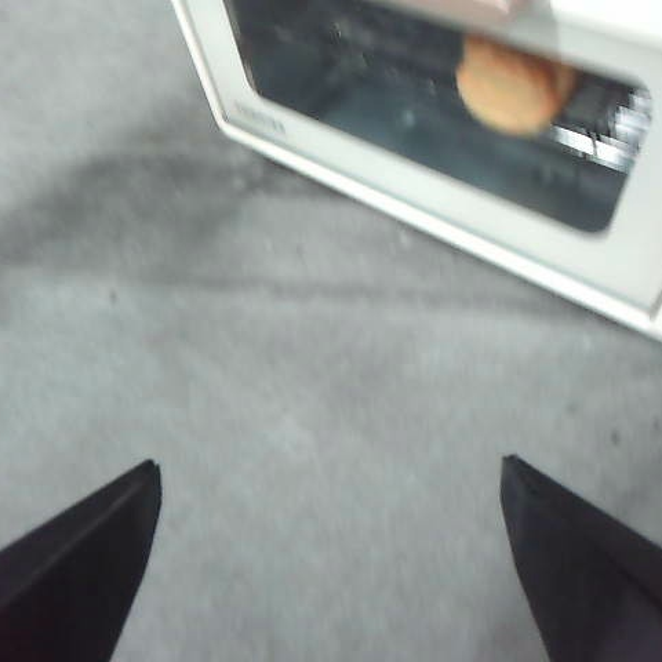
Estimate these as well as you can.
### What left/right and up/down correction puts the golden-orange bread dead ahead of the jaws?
Right by 8 centimetres / up by 7 centimetres

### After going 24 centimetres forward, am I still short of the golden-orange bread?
No

